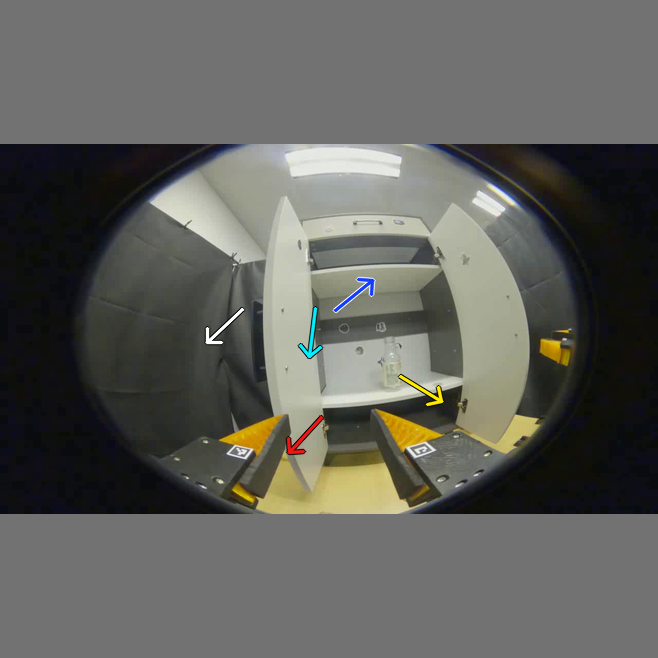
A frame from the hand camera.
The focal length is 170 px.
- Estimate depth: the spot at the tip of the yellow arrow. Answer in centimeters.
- 51 centimetres.
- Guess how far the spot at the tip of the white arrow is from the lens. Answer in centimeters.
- 81 centimetres.
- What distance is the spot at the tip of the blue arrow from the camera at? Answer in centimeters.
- 60 centimetres.
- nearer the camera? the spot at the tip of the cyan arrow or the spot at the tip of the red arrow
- The spot at the tip of the red arrow.
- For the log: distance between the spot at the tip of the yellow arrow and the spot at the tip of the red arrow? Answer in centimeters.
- 64 centimetres.
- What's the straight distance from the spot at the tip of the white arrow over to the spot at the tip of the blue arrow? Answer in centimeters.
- 99 centimetres.
